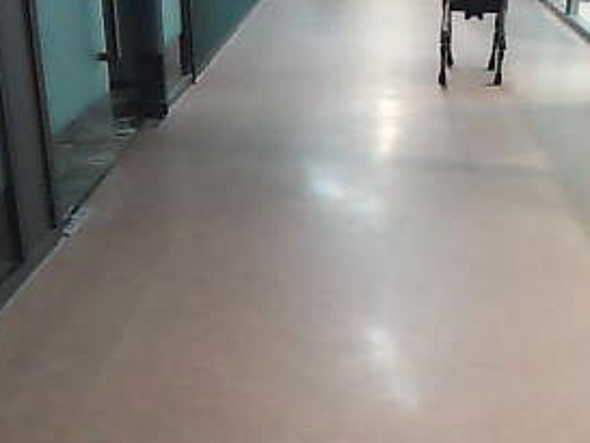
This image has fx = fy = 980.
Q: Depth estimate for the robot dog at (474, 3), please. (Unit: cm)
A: 530.7 centimetres
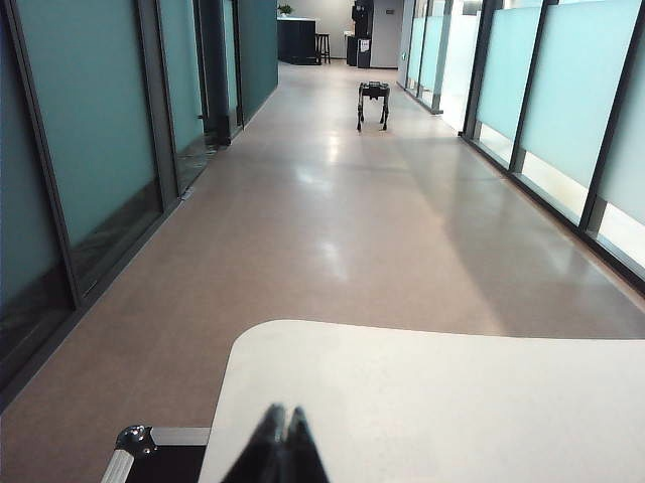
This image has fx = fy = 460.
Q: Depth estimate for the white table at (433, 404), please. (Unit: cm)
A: 34.4 centimetres
